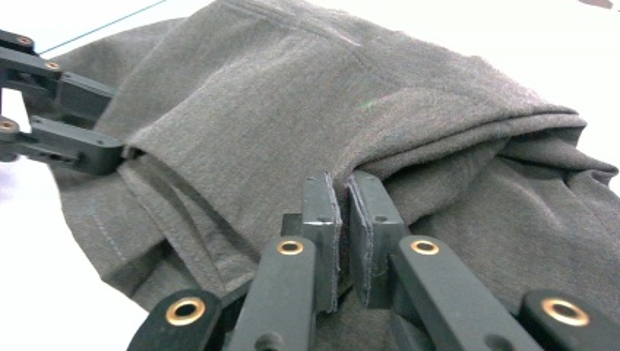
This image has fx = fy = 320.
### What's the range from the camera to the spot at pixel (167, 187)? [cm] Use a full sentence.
From the viewpoint of this photo, the spot at pixel (167, 187) is 13.7 centimetres away.

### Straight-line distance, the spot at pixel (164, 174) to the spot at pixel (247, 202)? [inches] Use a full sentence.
The spot at pixel (164, 174) and the spot at pixel (247, 202) sit about 2.1 inches from each other.

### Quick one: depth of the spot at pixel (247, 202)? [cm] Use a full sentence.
Relative to the camera, the spot at pixel (247, 202) sits at a depth of 11.1 centimetres.

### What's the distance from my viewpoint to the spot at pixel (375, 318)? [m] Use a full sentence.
From the lens, the spot at pixel (375, 318) is about 0.097 metres away.

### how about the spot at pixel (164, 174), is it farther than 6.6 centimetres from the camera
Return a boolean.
true

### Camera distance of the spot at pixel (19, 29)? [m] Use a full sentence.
The camera sees the spot at pixel (19, 29) at a depth of 0.320 metres.

